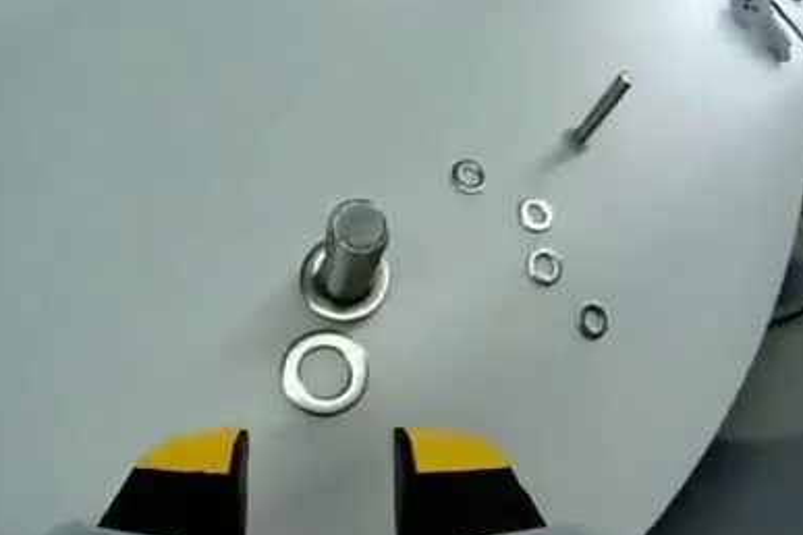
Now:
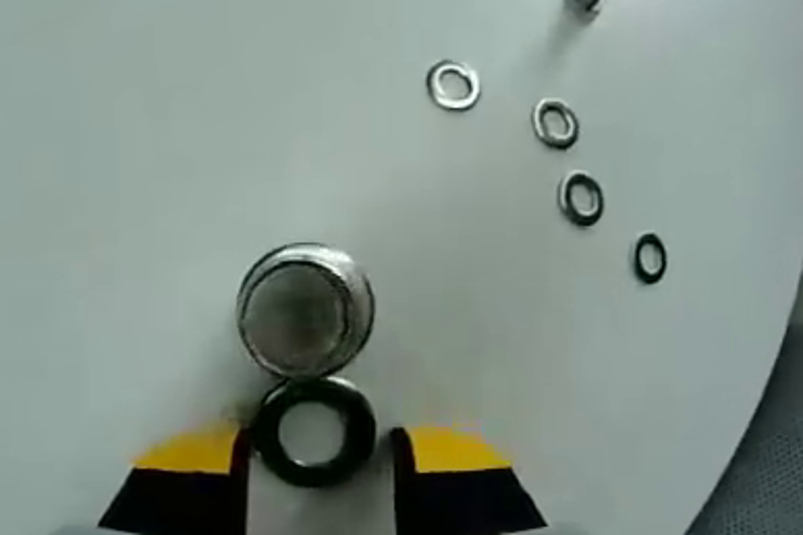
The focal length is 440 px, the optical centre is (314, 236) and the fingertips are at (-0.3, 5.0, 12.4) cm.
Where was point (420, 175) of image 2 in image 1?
[434, 228]
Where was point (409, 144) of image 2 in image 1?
[432, 207]
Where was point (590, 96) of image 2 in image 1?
[569, 204]
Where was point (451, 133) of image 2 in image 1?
[461, 207]
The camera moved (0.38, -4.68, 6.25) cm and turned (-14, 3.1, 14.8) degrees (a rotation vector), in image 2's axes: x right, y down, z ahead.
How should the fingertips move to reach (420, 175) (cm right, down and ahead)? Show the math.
Match in image 1: (434, 228)
Lens distortion: small
Corrected for the turn = (434, 228) rotated by (14, -3.1, -14.8) degrees = (393, 91)
Shift in y = 91 - 175 = -84 px
Pixels from centre = 91 - 236 = -145 px
Depth = (focal length * move down - pixels from centre * move ahead) / shift = (440 * (-4.68) - (-145) * 6.25) / (-84) = (-2059.2 - (-906.25)) / (-84) = -1152.95 / (-84) = 13.7 cm
Right of the camera = (x - centre x) * depth / focal length = (420 - 314) * 13.7 / 440 = 3.3 cm
Down from the camera = (y - centre y) * depth / focal length = (175 - 236) * 13.7 / 440 = -1.9 cm
From the fingertips = (right, down, depth) - fingertips = (3.3, -1.9, 13.7) - (-0.3, 5.0, 12.4) = (3.6, -6.9, 1.3) cm
Is that point where the fingertips would close? no
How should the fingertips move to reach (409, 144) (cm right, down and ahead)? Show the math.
Match in image 1: (432, 207)
Lens distortion: small
Corrected for the turn = (432, 207) rotated by (14, -3.1, -14.8) degrees = (387, 69)
Shift in y = 69 - 144 = -75 px
Pixels from centre = 69 - 236 = -167 px
Depth = (focal length * move down - pixels from centre * move ahead) / shift = (440 * (-4.68) - (-167) * 6.25) / (-75) = (-2059.2 - (-1043.75)) / (-75) = -1015.45 / (-75) = 13.5 cm
Right of the camera = (x - centre x) * depth / focal length = (409 - 314) * 13.5 / 440 = 2.9 cm
Down from the camera = (y - centre y) * depth / focal length = (144 - 236) * 13.5 / 440 = -2.8 cm
From the fingertips = (right, down, depth) - fingertips = (2.9, -2.8, 13.5) - (-0.3, 5.0, 12.4) = (3.2, -7.8, 1.1) cm
Is that point where the fingertips would close? no
